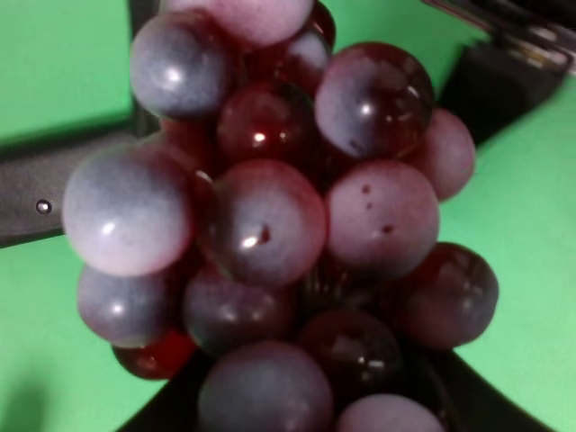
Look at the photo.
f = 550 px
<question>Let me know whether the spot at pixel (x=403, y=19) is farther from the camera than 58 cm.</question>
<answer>No</answer>
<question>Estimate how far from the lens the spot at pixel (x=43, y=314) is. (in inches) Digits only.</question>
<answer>14.2</answer>
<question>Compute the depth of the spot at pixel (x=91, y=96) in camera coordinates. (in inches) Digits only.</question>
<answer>14.0</answer>
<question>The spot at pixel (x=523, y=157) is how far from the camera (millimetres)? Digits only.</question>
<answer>325</answer>
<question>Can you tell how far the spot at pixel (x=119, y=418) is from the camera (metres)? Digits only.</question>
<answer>0.346</answer>
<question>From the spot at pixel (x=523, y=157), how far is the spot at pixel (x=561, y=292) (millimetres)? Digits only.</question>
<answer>81</answer>
